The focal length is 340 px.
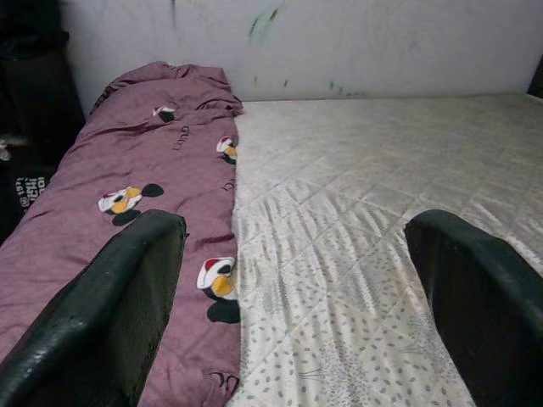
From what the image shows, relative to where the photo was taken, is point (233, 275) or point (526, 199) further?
point (526, 199)

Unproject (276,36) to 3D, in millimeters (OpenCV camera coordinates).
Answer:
(16, -599, 1261)

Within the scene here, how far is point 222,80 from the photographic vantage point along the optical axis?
1.260m

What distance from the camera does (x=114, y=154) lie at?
910 mm

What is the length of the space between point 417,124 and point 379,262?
0.734 meters

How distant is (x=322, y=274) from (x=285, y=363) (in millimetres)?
176

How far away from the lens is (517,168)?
3.018 feet

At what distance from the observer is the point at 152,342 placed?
0.079 metres

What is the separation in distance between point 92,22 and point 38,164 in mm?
521

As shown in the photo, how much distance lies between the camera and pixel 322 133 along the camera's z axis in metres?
1.100

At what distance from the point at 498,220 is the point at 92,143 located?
101.8 centimetres

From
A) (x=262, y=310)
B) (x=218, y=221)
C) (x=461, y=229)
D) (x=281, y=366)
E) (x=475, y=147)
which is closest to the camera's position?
(x=461, y=229)

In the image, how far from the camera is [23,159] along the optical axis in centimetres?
104.7

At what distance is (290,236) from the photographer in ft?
2.224

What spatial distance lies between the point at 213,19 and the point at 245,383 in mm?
1173

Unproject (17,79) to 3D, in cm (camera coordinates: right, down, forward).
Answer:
(-70.4, -33.3, 95.6)

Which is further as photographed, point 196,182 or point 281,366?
point 196,182

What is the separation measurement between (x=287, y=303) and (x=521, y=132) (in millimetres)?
1048

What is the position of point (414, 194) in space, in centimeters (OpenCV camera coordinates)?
(33.4, -1.2, 80.7)

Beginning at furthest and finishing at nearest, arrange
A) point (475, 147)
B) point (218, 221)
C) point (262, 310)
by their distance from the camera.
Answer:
point (475, 147) > point (218, 221) > point (262, 310)

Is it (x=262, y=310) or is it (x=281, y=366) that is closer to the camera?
(x=281, y=366)

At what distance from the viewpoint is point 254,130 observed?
43.88 inches

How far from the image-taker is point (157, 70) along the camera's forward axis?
1.218 meters
